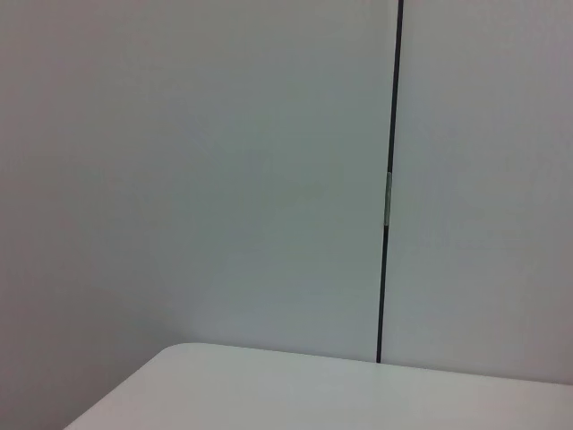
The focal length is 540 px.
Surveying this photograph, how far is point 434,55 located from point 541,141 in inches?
4.26

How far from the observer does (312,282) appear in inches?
19.29

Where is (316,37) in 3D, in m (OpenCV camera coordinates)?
(0.030, -0.151, 0.459)

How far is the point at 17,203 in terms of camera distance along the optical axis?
0.548 metres

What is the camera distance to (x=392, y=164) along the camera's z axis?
46.0 centimetres

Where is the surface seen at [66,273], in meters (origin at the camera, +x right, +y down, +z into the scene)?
(-0.212, 0.056, 0.545)

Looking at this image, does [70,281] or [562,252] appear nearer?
[562,252]

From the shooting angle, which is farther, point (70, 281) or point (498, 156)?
point (70, 281)

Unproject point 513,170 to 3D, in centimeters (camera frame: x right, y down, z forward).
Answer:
(18.7, -3.8, 44.1)

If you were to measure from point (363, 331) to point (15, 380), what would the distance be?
1.199ft

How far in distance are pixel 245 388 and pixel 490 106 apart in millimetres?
294

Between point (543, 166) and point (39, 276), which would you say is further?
point (39, 276)

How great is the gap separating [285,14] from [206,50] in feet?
0.251

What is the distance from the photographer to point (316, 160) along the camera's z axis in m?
0.473

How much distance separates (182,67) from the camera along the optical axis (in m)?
0.491

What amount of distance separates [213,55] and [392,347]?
30.2 cm

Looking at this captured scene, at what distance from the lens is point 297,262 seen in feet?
1.608

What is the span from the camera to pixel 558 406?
408 mm

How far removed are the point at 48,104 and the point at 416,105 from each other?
34.2cm

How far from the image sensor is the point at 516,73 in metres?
0.430

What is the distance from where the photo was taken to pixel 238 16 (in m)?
0.470
